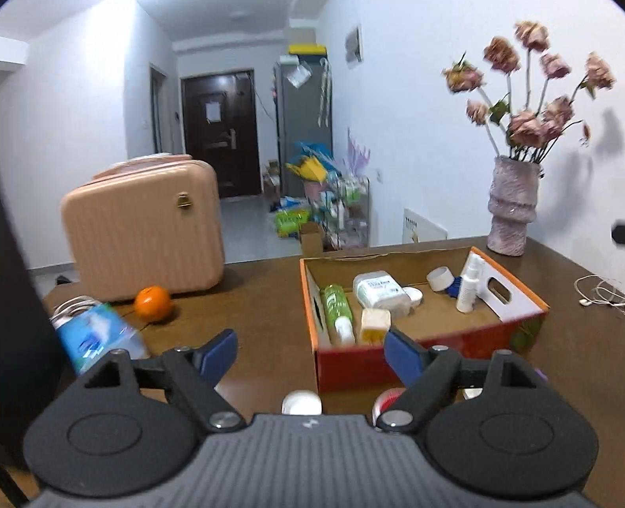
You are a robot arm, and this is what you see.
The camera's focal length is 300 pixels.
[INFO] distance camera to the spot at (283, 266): 60.8 cm
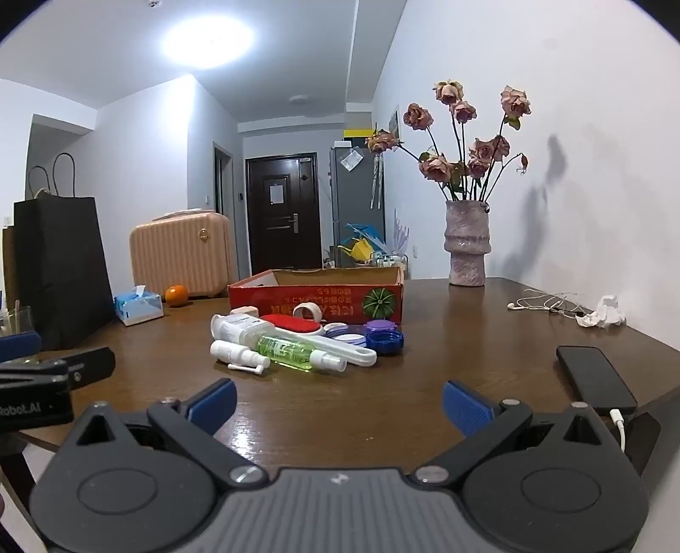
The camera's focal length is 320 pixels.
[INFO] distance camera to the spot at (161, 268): 76.9 cm
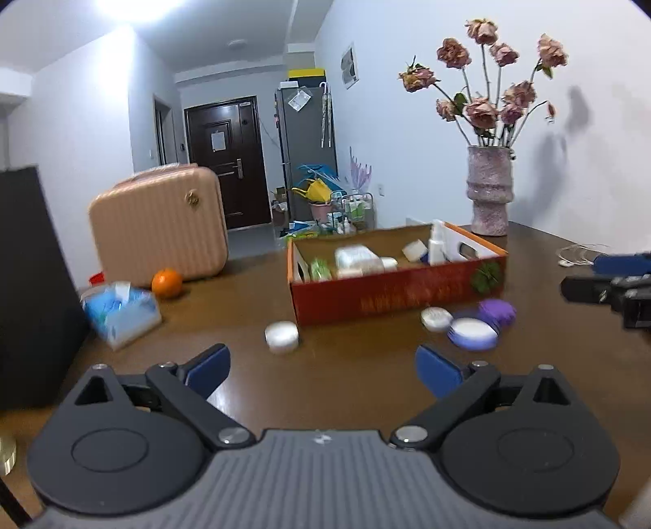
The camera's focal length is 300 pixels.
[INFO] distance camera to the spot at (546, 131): 61.0 cm
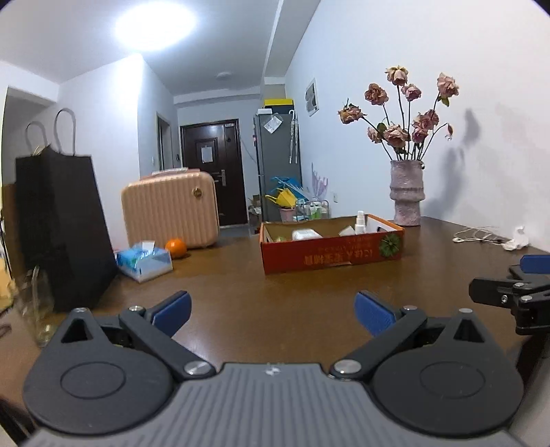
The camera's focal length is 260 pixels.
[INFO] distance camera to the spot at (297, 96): 292.3 cm
